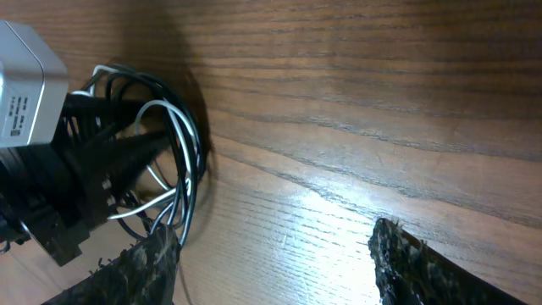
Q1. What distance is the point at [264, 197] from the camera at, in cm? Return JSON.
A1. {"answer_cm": 19.0}

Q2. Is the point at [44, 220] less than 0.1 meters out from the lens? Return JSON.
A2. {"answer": false}

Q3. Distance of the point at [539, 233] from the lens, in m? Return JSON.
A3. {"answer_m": 0.121}

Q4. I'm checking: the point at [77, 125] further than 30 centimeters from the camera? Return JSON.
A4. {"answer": false}

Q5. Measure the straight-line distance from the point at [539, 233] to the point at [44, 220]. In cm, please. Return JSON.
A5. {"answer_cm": 23.2}

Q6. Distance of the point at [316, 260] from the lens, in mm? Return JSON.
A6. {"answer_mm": 181}

